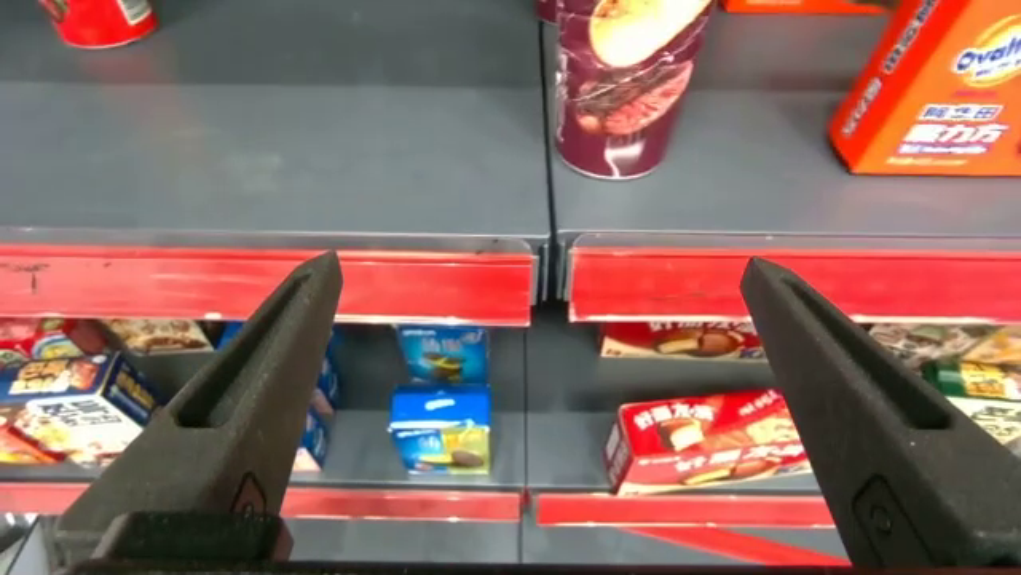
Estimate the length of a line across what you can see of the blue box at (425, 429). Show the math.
Real size ≈ 8.5 cm
Opposite edges: (390, 429), (488, 429)
Size in the image = 488 - 390 = 98 px
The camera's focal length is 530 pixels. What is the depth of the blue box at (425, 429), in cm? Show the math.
Depth = focal length × real size / size in the image = 530 × 8.5 / 98 = 46.0 cm
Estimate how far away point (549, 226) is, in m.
0.26
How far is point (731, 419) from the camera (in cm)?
50.1
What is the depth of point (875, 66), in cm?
26.0
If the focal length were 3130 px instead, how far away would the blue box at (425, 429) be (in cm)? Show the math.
Depth = focal length × real size / size in the image = 3130 × 8.5 / 98 = 271.5 cm
